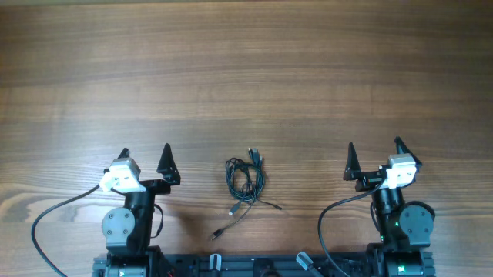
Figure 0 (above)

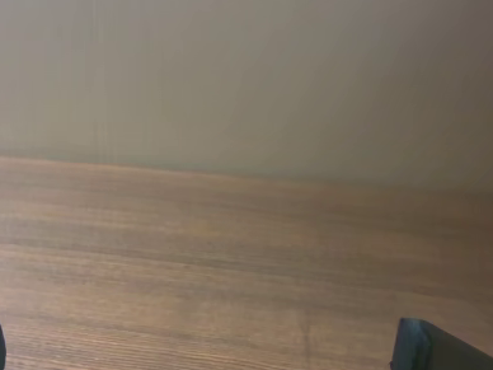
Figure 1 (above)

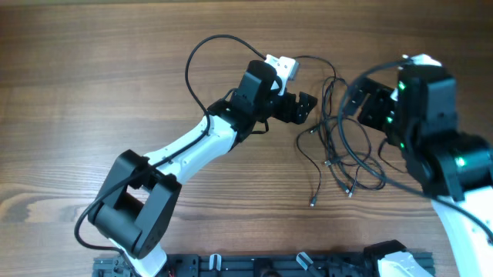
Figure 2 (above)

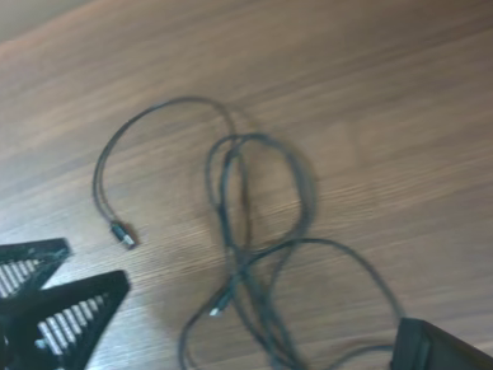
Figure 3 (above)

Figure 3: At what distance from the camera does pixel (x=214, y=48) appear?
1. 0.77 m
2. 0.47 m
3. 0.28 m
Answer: 2
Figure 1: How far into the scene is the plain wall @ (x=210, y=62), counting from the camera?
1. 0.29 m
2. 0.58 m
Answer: 2
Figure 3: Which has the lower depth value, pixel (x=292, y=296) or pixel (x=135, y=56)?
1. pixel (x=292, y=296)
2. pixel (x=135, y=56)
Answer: 1
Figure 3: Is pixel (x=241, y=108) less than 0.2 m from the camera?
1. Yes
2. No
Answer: 2
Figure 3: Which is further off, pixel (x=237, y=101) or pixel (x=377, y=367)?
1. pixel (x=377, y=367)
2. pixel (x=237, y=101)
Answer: 2
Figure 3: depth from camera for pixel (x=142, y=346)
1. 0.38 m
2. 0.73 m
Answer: 1
